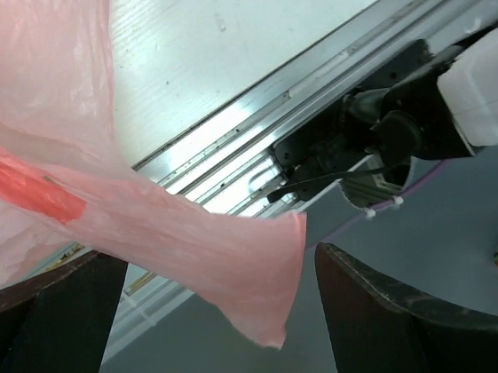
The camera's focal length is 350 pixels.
Input: left or right to line up w/ the bag seen at (24, 43)?
Output: left
Input: In gripper-forward terms, how far away is the bag seen at (24, 43) from the tips, in millimetres?
Output: 175 millimetres
